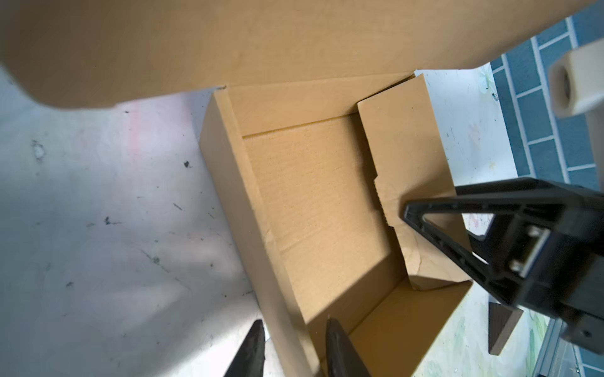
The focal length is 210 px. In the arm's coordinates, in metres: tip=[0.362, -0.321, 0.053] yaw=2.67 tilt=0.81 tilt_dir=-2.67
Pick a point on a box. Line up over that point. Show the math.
Box: pixel (299, 148)
Going straight down, the gripper lands at: (295, 321)
Gap right in the image ≈ 0.023 m
Gap up in the image ≈ 0.093 m
Image right, in the arm's axes = (cos(yaw), sin(yaw)) = (cos(2.67), sin(2.67)) = (-0.891, 0.454)
Image up, in the arm's axes = (-sin(yaw), cos(yaw)) = (-0.454, -0.891)
Move = gap right × image right + gap up × image up = 0.023 × (-0.891, 0.454) + 0.093 × (-0.454, -0.891) = (-0.063, -0.072) m
Goal = tip + move = (0.362, -0.321) + (-0.063, -0.072) = (0.299, -0.393) m
Distance to move = √((-0.063)² + (-0.072)²) = 0.096 m
Lined up before moving (within 0.02 m)? 0.096 ≥ 0.02, so no
